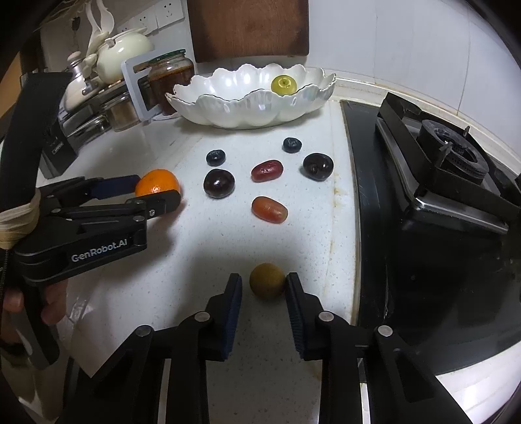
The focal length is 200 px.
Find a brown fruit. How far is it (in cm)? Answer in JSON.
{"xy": [264, 208], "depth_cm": 15.5}
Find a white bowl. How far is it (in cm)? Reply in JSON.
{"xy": [236, 105], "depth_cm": 19.8}
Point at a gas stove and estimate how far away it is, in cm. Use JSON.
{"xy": [427, 264], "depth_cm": 11.8}
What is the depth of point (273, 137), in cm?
24.7
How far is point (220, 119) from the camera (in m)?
0.22
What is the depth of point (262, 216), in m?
0.16
